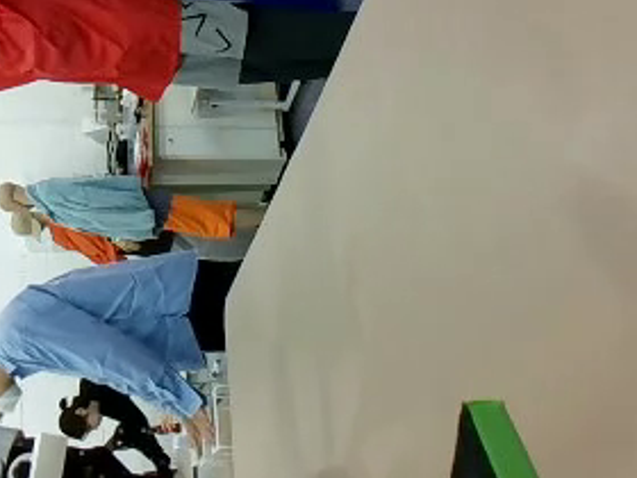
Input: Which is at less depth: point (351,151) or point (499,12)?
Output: point (499,12)
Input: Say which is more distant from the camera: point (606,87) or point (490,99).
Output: point (490,99)
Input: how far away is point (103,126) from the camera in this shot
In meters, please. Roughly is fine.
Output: ~4.87 m
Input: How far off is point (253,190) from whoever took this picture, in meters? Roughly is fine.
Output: ~4.49 m
